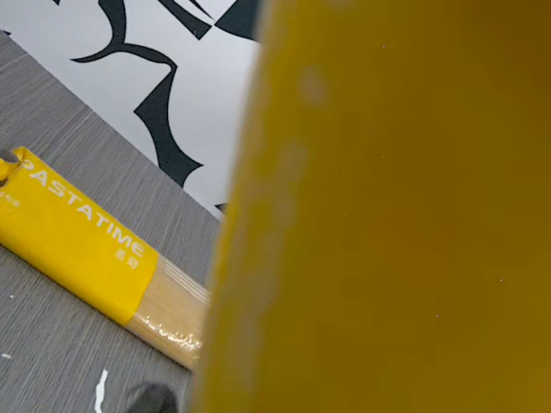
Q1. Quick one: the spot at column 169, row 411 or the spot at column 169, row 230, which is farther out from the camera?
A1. the spot at column 169, row 230

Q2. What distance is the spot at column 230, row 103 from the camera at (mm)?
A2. 648 mm

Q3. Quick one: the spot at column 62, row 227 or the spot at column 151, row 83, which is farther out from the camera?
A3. the spot at column 151, row 83

